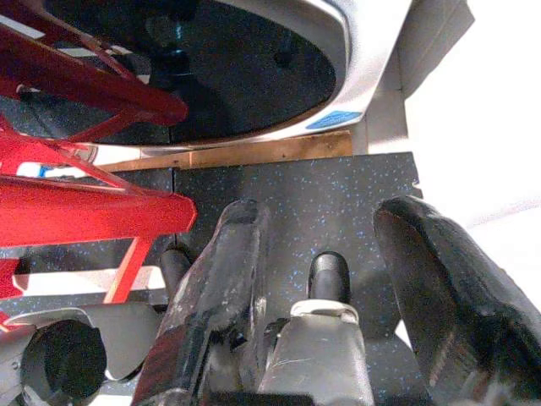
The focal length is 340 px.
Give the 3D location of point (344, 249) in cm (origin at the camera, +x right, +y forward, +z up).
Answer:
(13.6, 62.9, -9.6)

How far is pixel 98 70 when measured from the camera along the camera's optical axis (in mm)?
441

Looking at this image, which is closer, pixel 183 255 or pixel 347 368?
pixel 347 368

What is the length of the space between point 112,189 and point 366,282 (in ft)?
1.508

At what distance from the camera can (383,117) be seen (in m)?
0.727

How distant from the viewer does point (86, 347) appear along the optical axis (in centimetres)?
34.5

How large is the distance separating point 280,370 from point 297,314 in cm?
10.6

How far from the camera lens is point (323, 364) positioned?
0.660 feet

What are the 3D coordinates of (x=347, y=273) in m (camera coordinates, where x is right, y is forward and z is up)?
(0.140, 0.619, -0.139)

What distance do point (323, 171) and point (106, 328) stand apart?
43.3cm

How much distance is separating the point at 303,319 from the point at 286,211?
377 mm

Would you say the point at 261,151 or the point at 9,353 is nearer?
the point at 9,353

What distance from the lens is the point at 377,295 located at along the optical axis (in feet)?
2.015

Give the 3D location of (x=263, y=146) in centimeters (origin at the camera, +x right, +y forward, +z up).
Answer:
(-1.6, 69.1, 10.4)

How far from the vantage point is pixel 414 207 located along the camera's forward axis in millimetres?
83

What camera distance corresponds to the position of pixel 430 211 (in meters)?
0.080

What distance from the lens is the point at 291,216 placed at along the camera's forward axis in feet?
2.132

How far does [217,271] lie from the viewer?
65 millimetres

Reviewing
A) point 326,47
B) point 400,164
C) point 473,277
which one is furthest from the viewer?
point 400,164

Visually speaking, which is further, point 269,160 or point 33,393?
point 269,160

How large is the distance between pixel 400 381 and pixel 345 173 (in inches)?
15.17

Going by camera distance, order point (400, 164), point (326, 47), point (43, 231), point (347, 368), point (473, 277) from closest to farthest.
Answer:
point (473, 277)
point (347, 368)
point (326, 47)
point (43, 231)
point (400, 164)
